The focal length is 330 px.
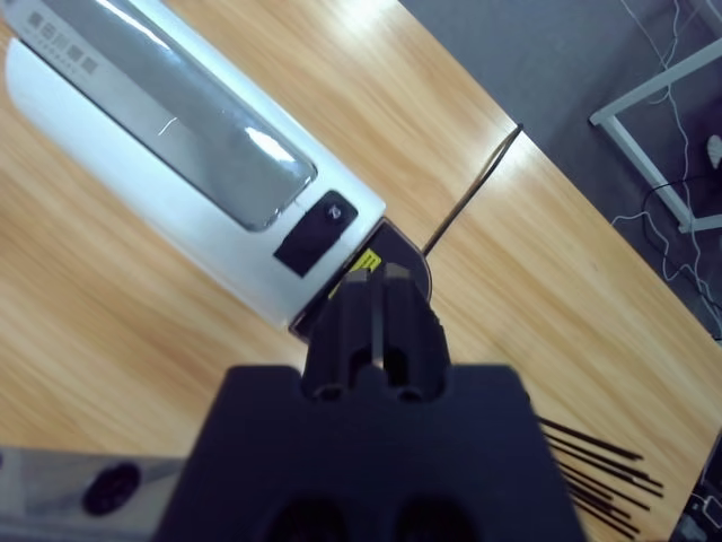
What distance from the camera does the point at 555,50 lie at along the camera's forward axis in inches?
57.60

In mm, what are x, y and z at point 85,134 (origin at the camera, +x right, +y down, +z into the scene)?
(-141, -75, 162)

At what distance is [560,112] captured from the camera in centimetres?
144.6

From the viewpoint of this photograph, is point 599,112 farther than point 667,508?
Yes

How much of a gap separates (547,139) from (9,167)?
1.648m

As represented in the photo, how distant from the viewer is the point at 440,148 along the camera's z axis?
0.444m

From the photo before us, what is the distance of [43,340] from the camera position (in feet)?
1.038

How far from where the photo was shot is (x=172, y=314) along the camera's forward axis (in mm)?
348

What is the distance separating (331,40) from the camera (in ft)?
1.356

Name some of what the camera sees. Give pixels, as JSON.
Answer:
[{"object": "grey lid", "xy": [389, 255]}]

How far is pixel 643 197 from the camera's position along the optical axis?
1.543 metres

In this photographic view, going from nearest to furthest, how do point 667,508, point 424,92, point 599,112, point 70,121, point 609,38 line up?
point 70,121
point 424,92
point 667,508
point 599,112
point 609,38

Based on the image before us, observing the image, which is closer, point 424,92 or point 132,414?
point 132,414

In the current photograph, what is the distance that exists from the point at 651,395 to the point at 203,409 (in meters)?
0.628

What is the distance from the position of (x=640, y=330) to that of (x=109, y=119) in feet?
2.166

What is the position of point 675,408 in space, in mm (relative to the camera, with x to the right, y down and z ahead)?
(483, 192, 519)

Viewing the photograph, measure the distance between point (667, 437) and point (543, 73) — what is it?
150.8 cm

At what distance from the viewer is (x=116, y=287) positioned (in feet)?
1.103
